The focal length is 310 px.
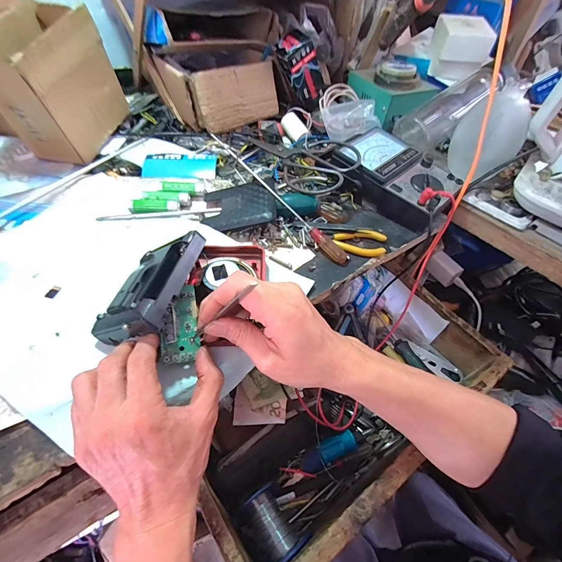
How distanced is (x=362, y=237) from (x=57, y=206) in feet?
1.341

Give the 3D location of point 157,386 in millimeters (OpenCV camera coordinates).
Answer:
(-95, 82, 242)

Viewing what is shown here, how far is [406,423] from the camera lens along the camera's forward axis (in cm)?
28.4

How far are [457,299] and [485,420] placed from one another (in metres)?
0.482

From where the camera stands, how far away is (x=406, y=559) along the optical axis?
1.484 ft

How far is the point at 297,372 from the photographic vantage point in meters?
0.251

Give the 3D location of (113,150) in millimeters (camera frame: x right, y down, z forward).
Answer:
(-265, -206, 498)

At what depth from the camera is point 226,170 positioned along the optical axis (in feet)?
1.624

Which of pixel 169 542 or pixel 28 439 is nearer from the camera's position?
pixel 169 542

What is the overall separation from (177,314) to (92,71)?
40.6 cm

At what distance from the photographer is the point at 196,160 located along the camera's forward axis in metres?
0.480

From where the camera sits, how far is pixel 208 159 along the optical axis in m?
0.480

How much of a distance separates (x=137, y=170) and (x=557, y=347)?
33.99 inches

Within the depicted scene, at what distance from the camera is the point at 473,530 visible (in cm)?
47.8

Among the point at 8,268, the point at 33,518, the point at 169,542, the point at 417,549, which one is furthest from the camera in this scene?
the point at 417,549

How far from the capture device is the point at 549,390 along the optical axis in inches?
23.63

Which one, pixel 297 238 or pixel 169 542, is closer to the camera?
pixel 169 542

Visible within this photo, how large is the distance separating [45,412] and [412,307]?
0.464m

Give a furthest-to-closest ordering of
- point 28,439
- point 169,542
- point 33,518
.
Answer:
1. point 33,518
2. point 28,439
3. point 169,542

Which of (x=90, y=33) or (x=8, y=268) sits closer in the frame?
(x=8, y=268)

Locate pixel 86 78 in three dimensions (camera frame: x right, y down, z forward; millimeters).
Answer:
(-273, -286, 445)

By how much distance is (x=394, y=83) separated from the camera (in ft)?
1.681

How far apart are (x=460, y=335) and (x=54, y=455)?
0.475m
